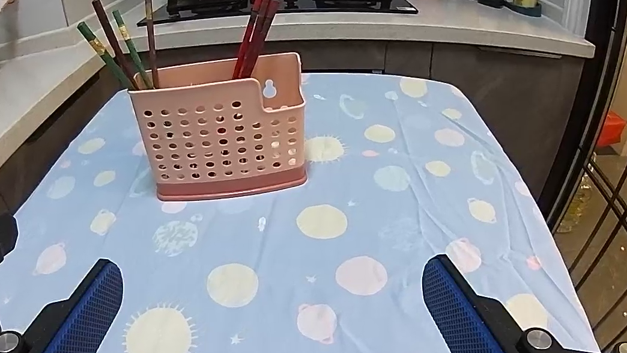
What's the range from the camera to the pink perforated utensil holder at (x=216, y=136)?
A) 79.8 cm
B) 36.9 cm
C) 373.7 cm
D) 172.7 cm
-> B
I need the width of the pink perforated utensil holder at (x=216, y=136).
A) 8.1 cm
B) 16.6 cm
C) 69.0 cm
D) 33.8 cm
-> B
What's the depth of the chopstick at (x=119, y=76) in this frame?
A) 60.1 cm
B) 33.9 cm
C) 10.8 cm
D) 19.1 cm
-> B
